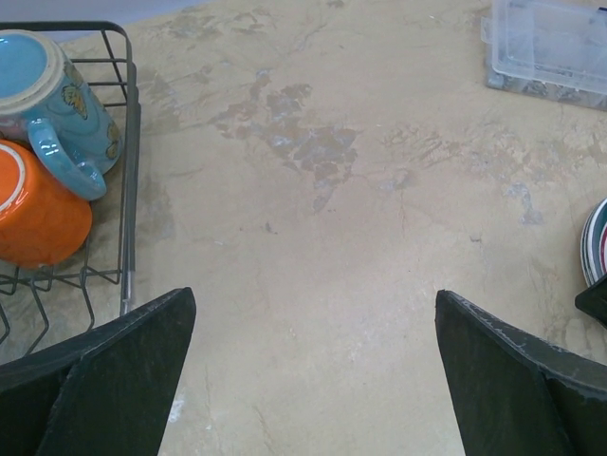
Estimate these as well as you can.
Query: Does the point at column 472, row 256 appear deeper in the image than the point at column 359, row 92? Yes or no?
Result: no
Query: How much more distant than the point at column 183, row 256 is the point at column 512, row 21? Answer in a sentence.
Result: The point at column 512, row 21 is farther from the camera than the point at column 183, row 256 by 93 mm.
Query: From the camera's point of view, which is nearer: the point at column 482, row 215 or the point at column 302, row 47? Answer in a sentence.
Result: Between the point at column 302, row 47 and the point at column 482, row 215, the nearer to the camera turns out to be the point at column 482, row 215.
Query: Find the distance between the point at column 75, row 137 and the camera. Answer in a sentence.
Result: The picture puts the point at column 75, row 137 at a depth of 368 mm.
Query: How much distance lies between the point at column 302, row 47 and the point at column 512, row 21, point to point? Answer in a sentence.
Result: Going straight from the point at column 302, row 47 to the point at column 512, row 21 covers 282 mm.
